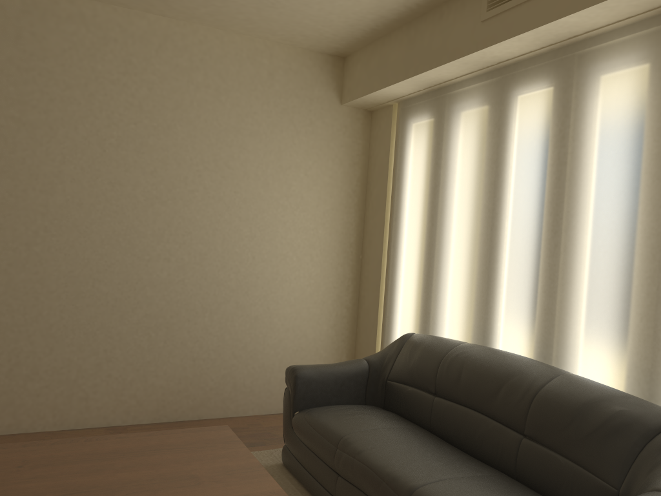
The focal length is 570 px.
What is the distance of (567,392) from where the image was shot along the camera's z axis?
253 centimetres

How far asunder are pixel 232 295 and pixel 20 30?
91.8 inches

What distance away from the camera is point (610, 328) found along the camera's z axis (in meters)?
2.74

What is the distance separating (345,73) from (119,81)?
1804 mm

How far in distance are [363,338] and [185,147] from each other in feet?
7.00

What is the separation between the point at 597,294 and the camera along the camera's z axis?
282cm

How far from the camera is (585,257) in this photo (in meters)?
2.89

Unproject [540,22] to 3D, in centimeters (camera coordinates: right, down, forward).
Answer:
(106, -113, 288)

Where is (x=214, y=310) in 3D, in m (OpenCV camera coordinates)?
(-0.90, 0.48, 4.45)

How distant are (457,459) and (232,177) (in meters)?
2.71

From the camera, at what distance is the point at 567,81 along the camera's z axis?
306cm

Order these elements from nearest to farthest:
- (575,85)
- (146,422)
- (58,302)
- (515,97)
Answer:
(575,85), (515,97), (58,302), (146,422)

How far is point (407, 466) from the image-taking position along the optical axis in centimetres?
259

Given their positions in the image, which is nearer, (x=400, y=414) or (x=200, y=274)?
(x=400, y=414)

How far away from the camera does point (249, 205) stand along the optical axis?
4.53 m

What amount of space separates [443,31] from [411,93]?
75 cm

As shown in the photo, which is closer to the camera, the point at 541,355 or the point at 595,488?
the point at 595,488

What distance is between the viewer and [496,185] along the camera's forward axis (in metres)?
3.50

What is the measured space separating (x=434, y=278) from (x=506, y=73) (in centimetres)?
142

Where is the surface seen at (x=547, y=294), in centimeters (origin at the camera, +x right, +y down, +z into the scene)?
(118, 25, 310)

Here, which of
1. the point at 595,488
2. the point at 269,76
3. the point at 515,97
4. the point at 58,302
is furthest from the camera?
the point at 269,76

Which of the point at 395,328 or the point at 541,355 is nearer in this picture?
the point at 541,355

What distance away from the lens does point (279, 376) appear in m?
4.71
